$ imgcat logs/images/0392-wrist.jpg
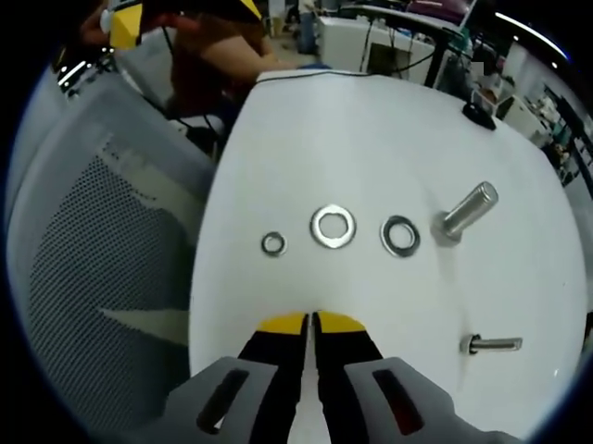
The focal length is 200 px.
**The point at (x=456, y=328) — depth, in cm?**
About 10.7 cm.

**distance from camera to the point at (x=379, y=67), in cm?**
About 138.8 cm.

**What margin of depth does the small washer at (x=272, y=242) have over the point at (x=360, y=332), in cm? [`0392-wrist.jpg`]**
About 6.5 cm.

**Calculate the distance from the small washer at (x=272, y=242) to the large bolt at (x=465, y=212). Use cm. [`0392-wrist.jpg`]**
About 14.9 cm.

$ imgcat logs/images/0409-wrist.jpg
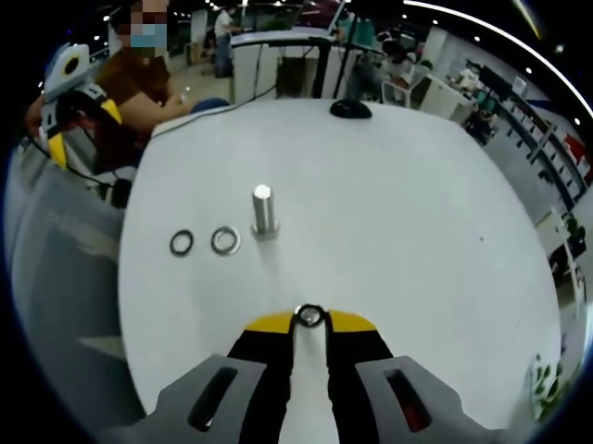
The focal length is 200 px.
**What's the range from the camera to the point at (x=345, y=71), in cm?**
About 152.1 cm.

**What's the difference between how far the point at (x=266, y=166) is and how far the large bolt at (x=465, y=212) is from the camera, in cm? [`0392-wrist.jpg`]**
About 7.2 cm.

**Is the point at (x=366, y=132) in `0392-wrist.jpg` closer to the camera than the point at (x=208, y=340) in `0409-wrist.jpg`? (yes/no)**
No.

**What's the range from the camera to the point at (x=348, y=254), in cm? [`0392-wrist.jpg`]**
About 14.0 cm.

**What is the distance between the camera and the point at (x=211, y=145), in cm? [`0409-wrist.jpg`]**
About 30.0 cm.

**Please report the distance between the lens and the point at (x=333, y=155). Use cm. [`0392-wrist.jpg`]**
About 18.5 cm.

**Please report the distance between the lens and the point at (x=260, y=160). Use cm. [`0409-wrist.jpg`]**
About 28.9 cm.

